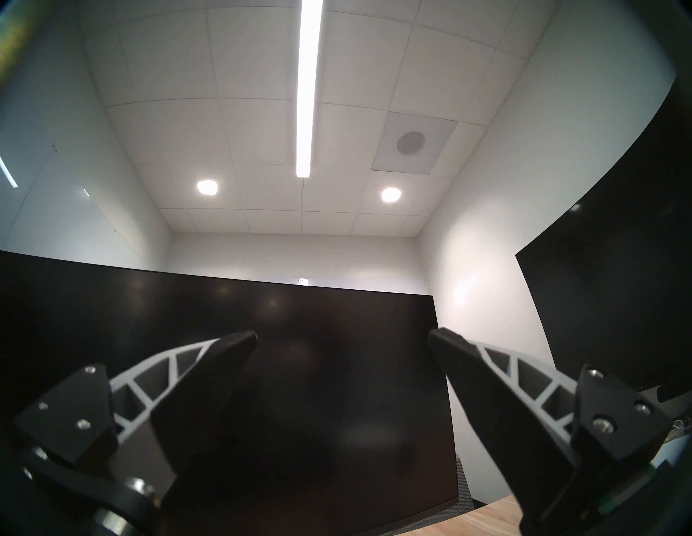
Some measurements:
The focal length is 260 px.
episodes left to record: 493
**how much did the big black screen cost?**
i can't tell its price from a photo.

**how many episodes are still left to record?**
493 episodes

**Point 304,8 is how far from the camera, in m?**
1.16 meters

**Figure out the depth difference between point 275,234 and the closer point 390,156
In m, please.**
0.91 meters

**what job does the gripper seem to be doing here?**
no clear task is going on, the gripper is just open and empty in front of a dark screen.

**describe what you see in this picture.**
an open two-fingered gripper points at a large dark screen in a white-walled room, with another dark screen on the right and lights in a tiled ceiling.

